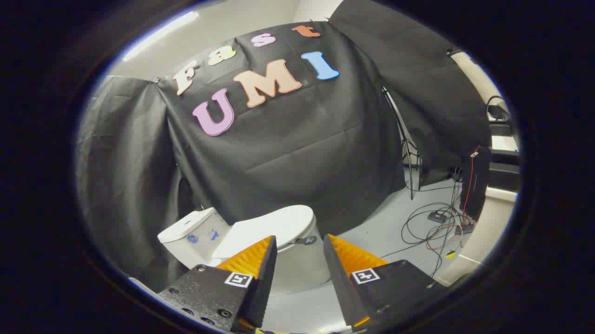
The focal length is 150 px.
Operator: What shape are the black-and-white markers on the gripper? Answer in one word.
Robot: Square
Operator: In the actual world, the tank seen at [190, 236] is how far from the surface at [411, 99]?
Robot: 1.302m
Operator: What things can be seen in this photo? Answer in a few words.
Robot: Toilet, black curtains, colorful letters, cables, gripper fingers, floor.
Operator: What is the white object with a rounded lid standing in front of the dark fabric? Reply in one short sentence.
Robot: It is a toilet.
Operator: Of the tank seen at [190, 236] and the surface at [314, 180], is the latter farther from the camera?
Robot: yes
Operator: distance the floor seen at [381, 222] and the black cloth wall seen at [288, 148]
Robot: 0.703m
